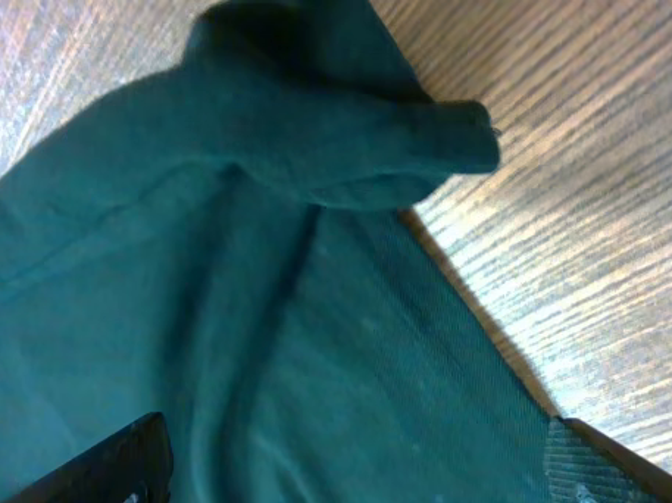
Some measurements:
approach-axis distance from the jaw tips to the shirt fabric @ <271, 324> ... 8.0 cm.
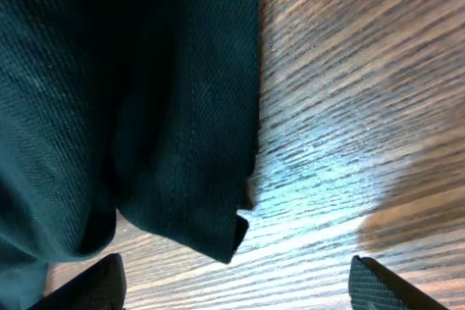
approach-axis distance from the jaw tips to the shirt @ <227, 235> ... 1.1 cm.
